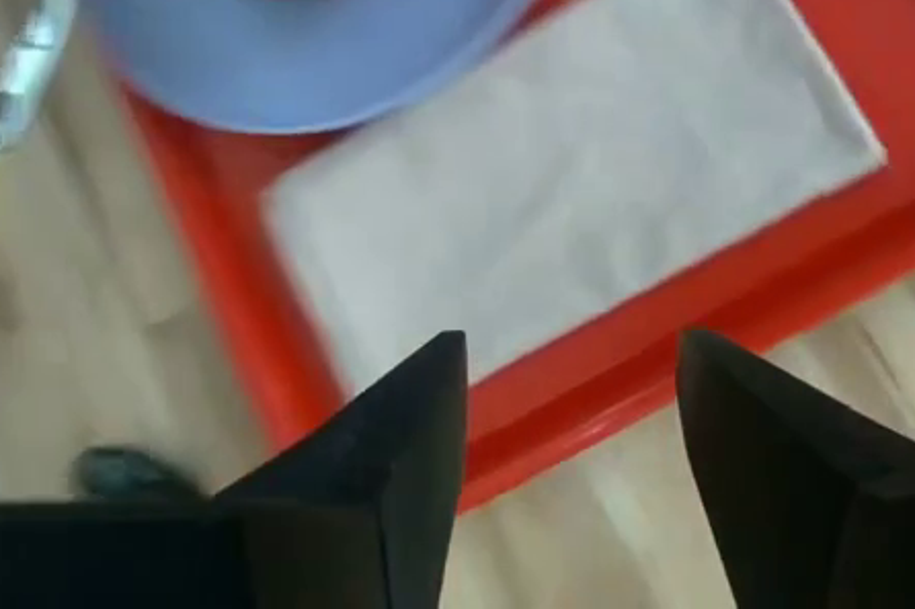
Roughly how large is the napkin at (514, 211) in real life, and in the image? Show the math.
True span ~ 23.5 cm
Edges: (321, 329), (810, 32)
Apparent span = sqrt((810 - 321)**2 + (329 - 32)**2) = 572 px
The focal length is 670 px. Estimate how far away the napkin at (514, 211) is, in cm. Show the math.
Distance from the camera = focal length * true span / apparent span = 670 * 23.5 / 572 = 27.5 cm
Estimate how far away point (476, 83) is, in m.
0.291
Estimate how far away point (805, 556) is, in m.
0.067
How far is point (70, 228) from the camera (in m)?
0.342
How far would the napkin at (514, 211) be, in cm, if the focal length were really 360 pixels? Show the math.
Distance from the camera = focal length * true span / apparent span = 360 * 23.5 / 572 = 14.8 cm
